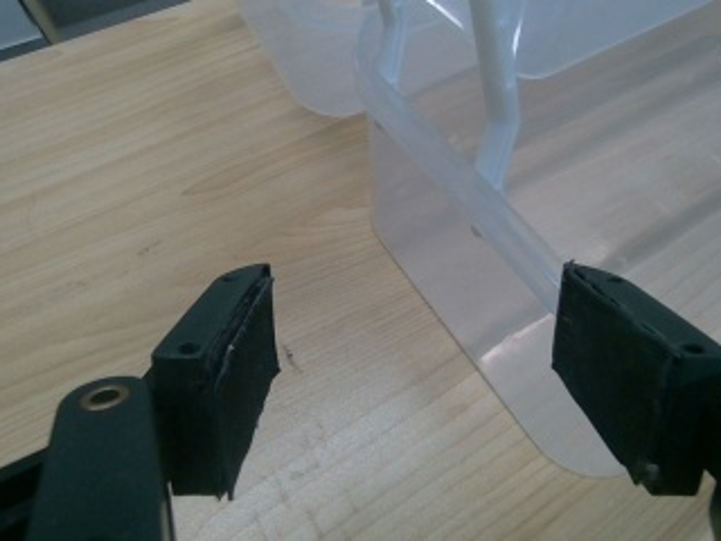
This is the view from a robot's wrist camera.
- How long would a straight line from the spot at 206,131 to the spot at 253,506 be? Give it in meters.
- About 0.215 m.
- Say the depth of the spot at 206,131. Give it in meters.
- Estimated at 0.302 m.
- What's the range from the camera to the spot at 622,199? Give it in meters.
- Around 0.269 m.
- What depth does the camera see the spot at 199,237 at? Give it in meters.
- Around 0.261 m.
- The spot at 253,506 is how far from the camera? Give it in meters.
- The depth is 0.195 m.
- How far from the camera would you say the spot at 607,185 is? Give it in meters.
- The spot at 607,185 sits about 0.274 m away.
- I want to know how far the spot at 86,219 is from the camera. Give it in meters.
- 0.269 m, roughly.
